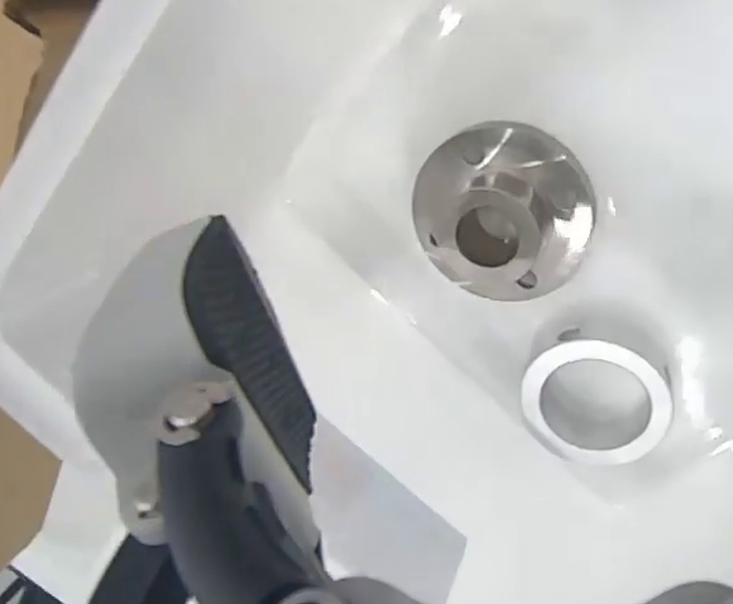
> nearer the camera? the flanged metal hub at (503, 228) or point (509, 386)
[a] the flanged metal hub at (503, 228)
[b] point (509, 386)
[a]
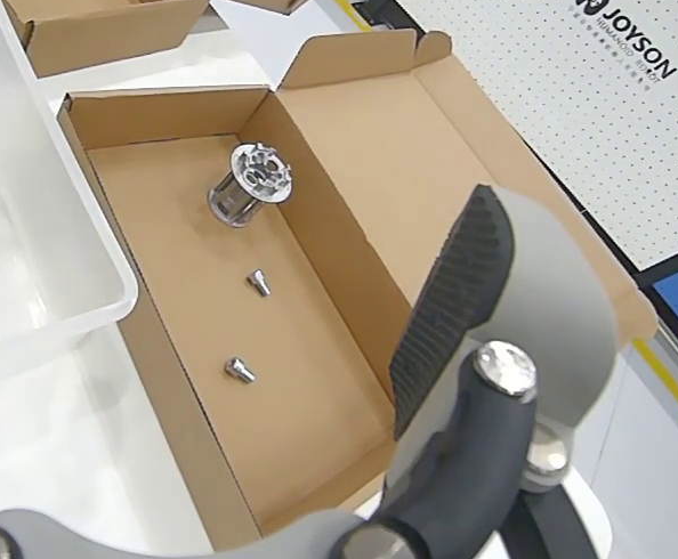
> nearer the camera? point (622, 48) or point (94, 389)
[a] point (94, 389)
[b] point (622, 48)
[a]
